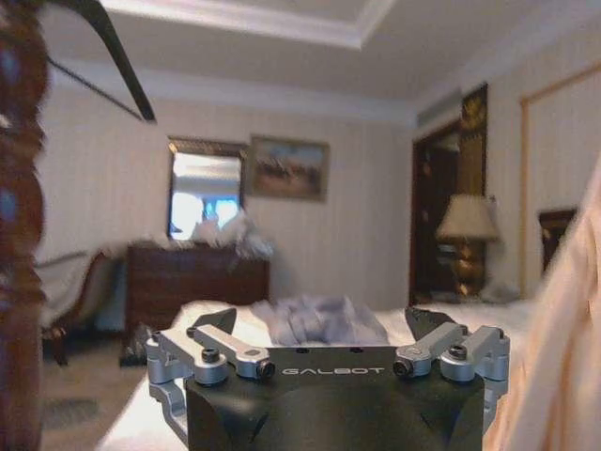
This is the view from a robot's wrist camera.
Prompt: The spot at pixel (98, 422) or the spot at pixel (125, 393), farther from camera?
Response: spot at pixel (125, 393)

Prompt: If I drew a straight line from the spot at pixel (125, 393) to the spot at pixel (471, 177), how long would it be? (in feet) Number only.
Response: 9.7

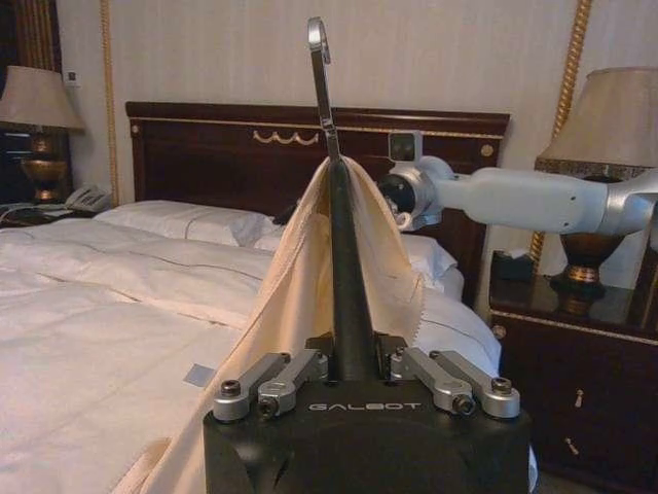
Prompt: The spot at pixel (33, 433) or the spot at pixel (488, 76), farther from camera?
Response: spot at pixel (488, 76)

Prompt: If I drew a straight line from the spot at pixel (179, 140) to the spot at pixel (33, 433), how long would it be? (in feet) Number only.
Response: 6.0

